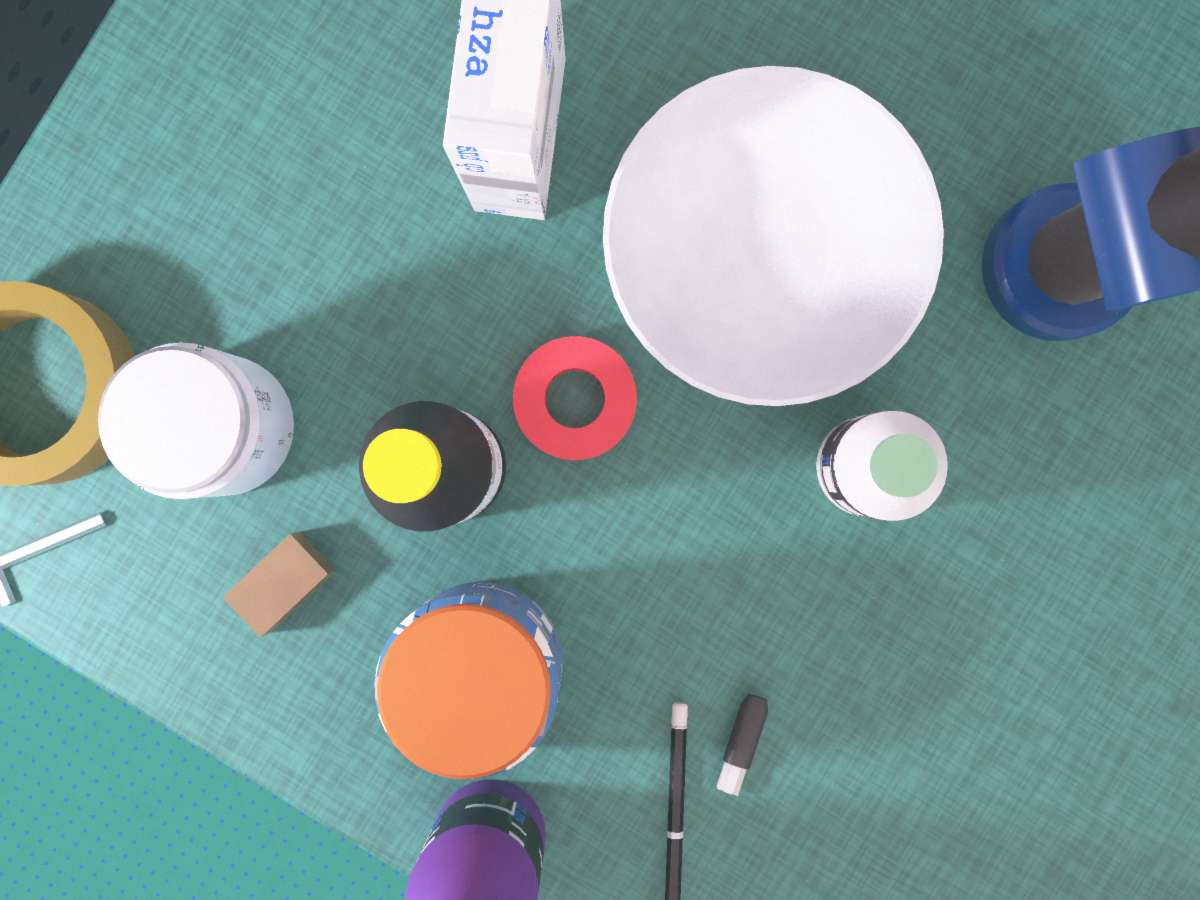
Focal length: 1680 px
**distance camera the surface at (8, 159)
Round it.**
Somewhere near 54 inches.

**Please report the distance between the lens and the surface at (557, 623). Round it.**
Around 36 inches.

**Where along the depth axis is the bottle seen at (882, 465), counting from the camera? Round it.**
Depth: 31 inches.

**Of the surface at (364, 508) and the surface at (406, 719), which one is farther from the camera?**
The more distant is the surface at (364, 508).

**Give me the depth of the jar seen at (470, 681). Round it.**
I'd say 31 inches.

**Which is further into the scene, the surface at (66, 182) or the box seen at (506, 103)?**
That would be the surface at (66, 182).

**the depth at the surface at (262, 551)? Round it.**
Maybe 36 inches.

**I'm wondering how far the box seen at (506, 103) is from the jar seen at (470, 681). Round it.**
~10 inches

